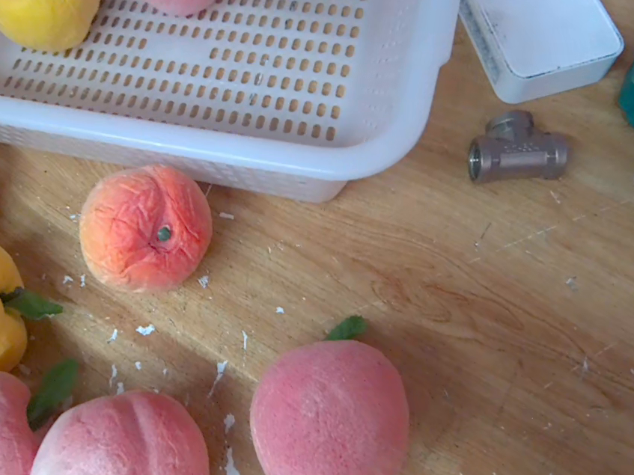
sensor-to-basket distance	8.9 in
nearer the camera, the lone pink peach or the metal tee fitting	The lone pink peach
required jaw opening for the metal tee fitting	1.4 in
